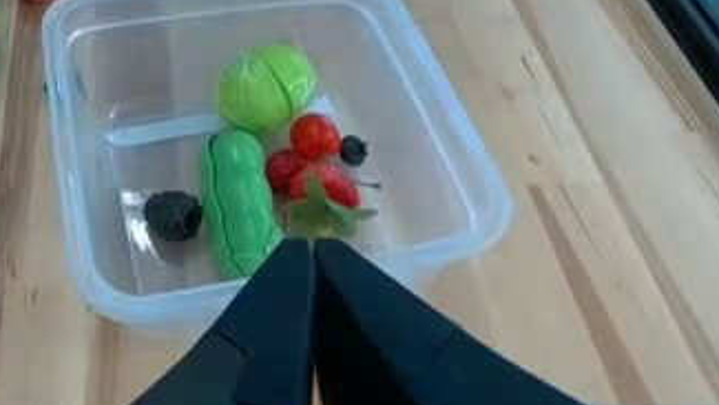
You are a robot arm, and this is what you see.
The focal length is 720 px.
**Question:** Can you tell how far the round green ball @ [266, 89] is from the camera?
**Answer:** Around 35.0 centimetres.

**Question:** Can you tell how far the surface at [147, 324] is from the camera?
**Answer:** Around 24.5 centimetres.

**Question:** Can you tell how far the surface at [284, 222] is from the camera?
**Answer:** Around 34.5 centimetres.

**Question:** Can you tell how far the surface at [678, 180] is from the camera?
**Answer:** Around 41.9 centimetres.

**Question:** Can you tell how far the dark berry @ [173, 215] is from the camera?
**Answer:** Around 31.6 centimetres.

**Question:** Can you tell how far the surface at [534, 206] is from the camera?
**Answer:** Around 38.7 centimetres.

